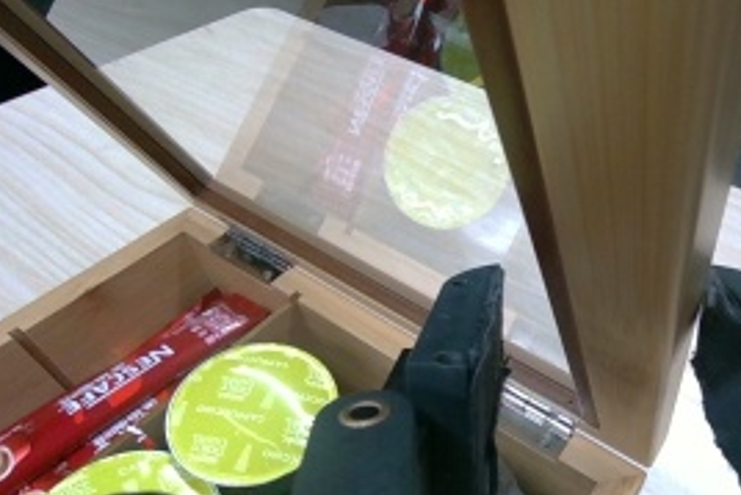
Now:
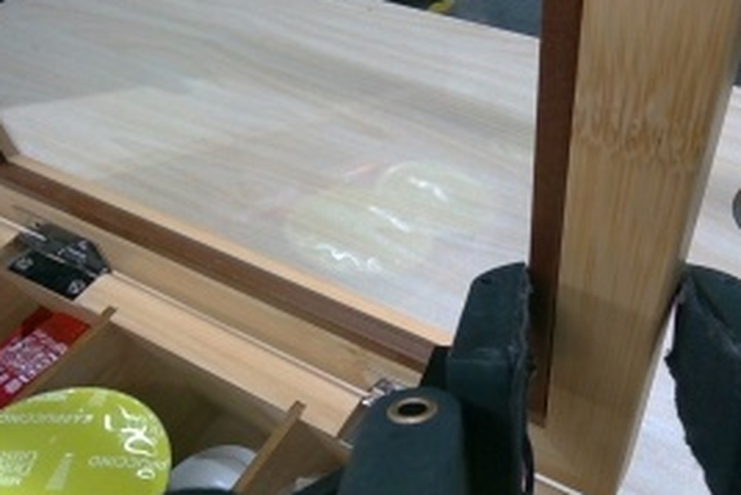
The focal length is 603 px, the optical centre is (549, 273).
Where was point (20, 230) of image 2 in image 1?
[228, 229]
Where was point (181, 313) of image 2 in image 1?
[349, 303]
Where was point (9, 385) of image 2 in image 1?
[208, 339]
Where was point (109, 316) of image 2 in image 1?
[296, 298]
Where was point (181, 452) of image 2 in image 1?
hidden
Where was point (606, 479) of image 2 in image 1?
[649, 450]
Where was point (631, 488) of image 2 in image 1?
[646, 490]
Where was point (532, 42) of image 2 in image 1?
hidden
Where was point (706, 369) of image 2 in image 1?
on the gripper
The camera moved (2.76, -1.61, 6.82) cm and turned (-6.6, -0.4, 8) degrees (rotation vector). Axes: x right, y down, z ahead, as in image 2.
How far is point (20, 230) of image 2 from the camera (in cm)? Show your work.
In image 1: (228, 229)
Lens distortion: small
Without the rotation = (228, 229) rotated by (6.6, 0.4, -8) degrees = (222, 204)
Disparity in x = 222 - 20 = 202 px
Pixels from centre = 222 - 549 = -327 px
Depth = (focal length * move right - pixels from centre * move ahead) / disparity = (603 * 2.76 - (-327) * 6.82) / 202 = (1664.28 - (-2230.14)) / 202 = 3894.42 / 202 = 19.3 cm
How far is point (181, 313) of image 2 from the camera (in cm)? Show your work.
In image 1: (349, 303)
Lens distortion: small
Without the rotation = (349, 303) rotated by (6.6, 0.4, -8) degrees = (355, 261)
Disparity in x = 355 - 181 = 174 px
Pixels from centre = 355 - 549 = -194 px
Depth = (focal length * move right - pixels from centre * move ahead) / disparity = (603 * 2.76 - (-194) * 6.82) / 174 = (1664.28 - (-1323.08)) / 174 = 2987.36 / 174 = 17.2 cm
